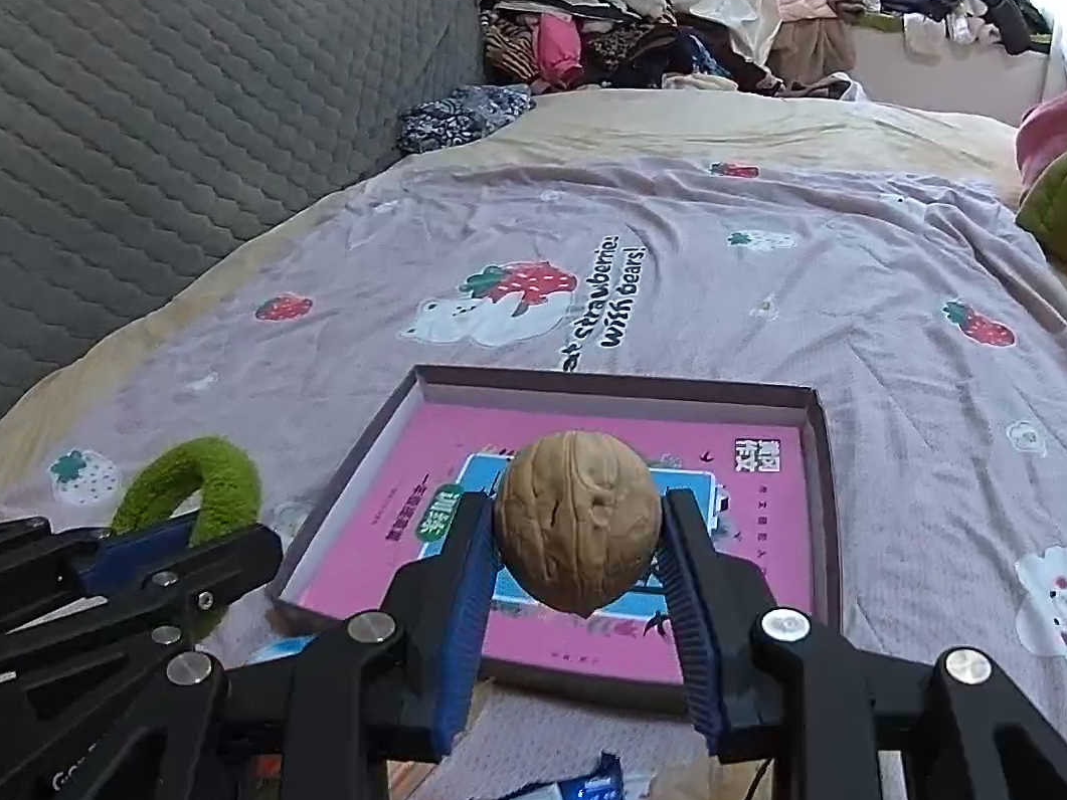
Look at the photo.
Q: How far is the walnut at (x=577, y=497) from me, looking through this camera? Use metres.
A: 0.107 metres
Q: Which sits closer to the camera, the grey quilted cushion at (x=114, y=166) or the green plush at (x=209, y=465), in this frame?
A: The green plush
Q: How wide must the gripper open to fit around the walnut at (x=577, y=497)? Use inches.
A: 1.2 inches
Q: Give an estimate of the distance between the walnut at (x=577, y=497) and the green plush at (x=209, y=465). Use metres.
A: 0.138 metres
